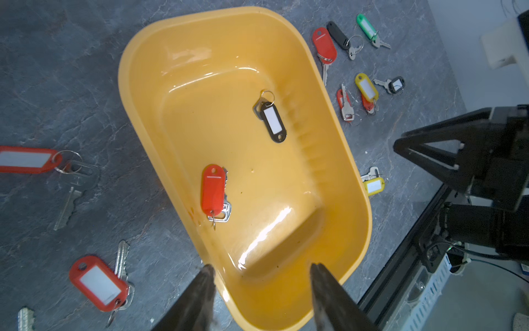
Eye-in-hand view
Q: Q: how far are the fingertips from the yellow tag at (373, 185)?
A: 26.5 cm.
Q: Check the wrist cam and decide if the hand goes up or down to aim at the black tag at (270, 117).
A: Up.
Q: Which direction, left or right, aligns the end effector with the red-tagged key at (92, 277)?
A: Left.
Q: You're trying to reach the black-tagged key at (339, 36). Move left or right?
A: Right.
Q: right of the claw: the black tag at (270, 117)? Answer yes or no.
A: Yes.
Q: How far apart are the jaw tips and the yellow-tagged key at (362, 80)?
A: 31.4 cm.
